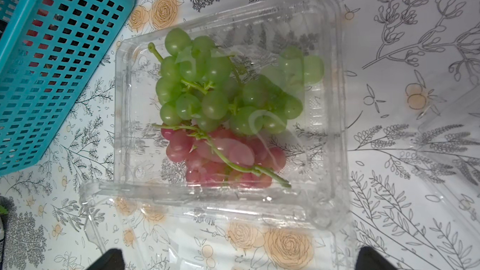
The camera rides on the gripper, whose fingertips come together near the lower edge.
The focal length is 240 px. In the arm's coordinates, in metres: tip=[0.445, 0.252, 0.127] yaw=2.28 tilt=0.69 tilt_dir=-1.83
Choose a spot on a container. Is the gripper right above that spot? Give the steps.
Container: at (253, 32)
Spot straight below the gripper: (296, 204)
Gap right in the image: about -0.035 m
Gap up in the image: about 0.141 m
Image right, in the arm's axes = (cos(yaw), sin(yaw)) = (cos(2.28), sin(2.28)) = (-0.651, 0.759)
Image up, in the arm's axes = (-sin(yaw), cos(yaw)) = (-0.759, -0.651)
Move = gap right * image right + gap up * image up = -0.035 * (-0.651, 0.759) + 0.141 * (-0.759, -0.651) = (-0.084, -0.118) m
Target = tip + move = (0.445, 0.252) + (-0.084, -0.118) = (0.361, 0.134) m
Distance to move = sqrt((-0.084)^2 + (-0.118)^2) = 0.145 m
Lined up (within 0.02 m)? 0.145 >= 0.02, so no
